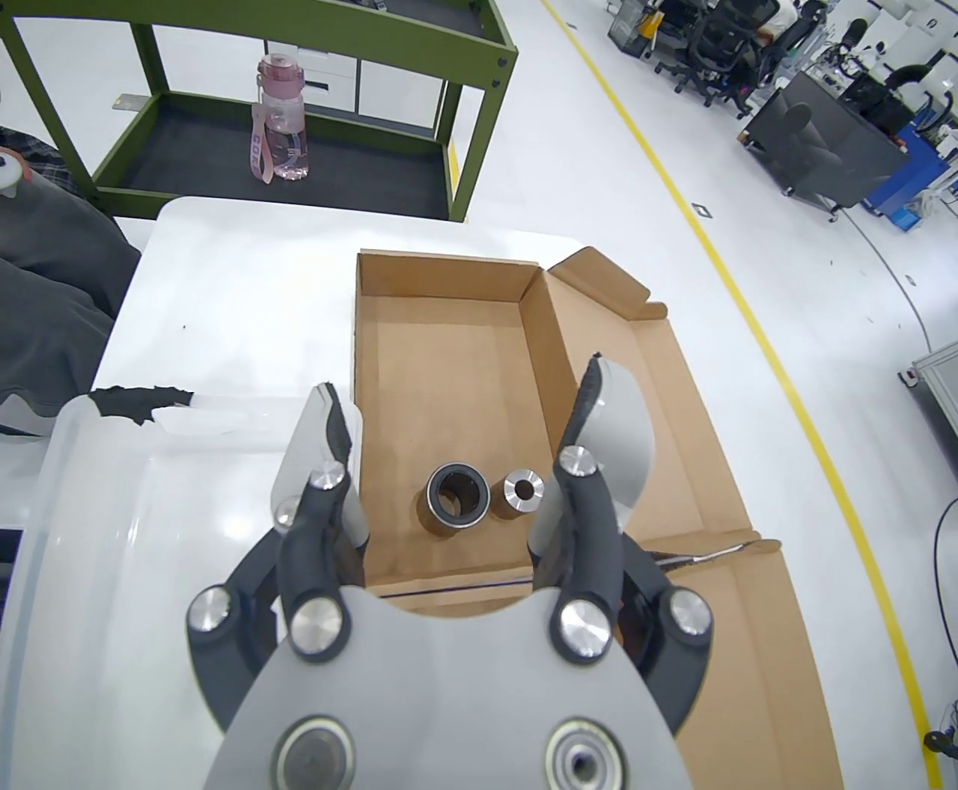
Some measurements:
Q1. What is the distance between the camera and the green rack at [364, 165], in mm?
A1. 823mm.

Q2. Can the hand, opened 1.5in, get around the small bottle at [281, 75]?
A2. No.

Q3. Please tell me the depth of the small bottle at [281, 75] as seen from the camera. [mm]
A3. 598mm.

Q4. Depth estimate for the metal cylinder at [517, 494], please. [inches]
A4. 13.0in.

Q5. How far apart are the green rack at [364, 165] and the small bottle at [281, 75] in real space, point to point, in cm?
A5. 24.4cm.

